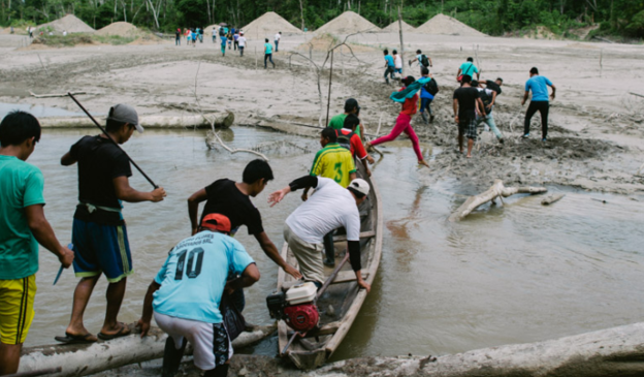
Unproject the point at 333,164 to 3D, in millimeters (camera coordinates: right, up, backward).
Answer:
(121, 244, -5604)

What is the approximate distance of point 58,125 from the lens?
13772 mm

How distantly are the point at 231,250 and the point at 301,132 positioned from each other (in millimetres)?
10385

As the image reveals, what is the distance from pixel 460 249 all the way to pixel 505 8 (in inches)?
1510

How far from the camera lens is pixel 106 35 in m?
38.3

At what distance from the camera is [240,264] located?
3.15 meters

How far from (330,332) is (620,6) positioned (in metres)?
40.1

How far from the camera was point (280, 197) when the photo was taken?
4351 mm

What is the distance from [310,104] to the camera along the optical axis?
51.8ft

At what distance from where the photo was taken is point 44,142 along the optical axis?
13.0m

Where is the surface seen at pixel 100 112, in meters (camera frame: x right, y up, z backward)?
(-6.11, 2.12, -15.34)

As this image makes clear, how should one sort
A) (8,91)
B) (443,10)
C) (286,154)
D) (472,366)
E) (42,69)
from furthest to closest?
(443,10), (42,69), (8,91), (286,154), (472,366)

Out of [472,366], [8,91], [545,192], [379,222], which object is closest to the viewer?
[472,366]

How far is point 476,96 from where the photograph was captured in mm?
9830

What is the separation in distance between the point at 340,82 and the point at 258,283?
44.6 ft

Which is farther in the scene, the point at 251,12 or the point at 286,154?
the point at 251,12

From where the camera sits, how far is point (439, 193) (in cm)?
913

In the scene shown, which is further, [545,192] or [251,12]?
[251,12]

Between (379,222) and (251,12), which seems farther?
(251,12)

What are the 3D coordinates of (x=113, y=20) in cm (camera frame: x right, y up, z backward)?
(-1871, 1509, -4915)

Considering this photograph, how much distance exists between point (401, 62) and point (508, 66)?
567cm

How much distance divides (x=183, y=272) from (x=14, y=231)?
2.89 feet

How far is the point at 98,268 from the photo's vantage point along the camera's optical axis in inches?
149
